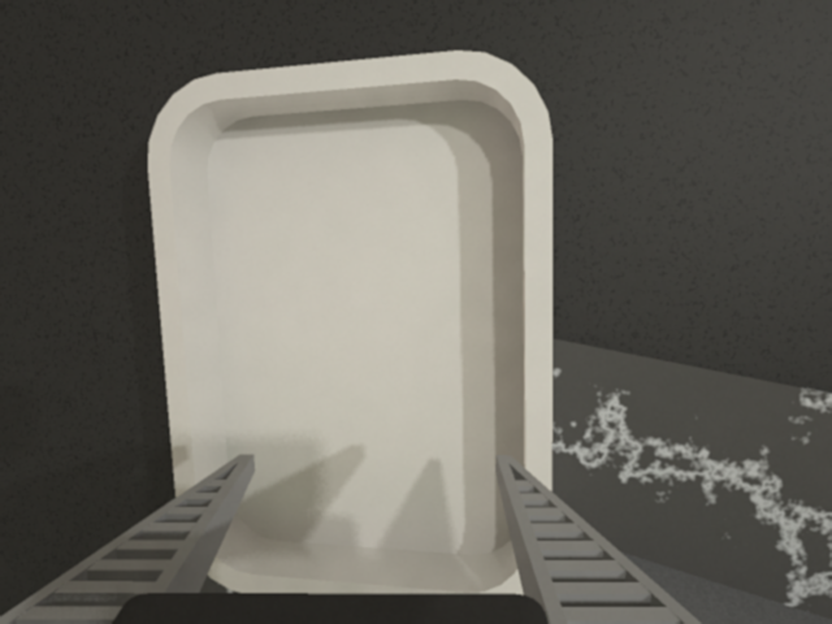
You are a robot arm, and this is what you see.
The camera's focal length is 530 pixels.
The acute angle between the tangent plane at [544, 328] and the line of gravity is 90 deg.
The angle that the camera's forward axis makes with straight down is 12 deg.
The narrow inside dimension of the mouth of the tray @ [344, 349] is 12 centimeters.
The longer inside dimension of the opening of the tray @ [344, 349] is 16 centimeters.
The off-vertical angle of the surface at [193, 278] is 0 deg.
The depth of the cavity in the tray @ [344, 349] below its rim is 2 centimeters.
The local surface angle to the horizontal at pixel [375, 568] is 90 deg.
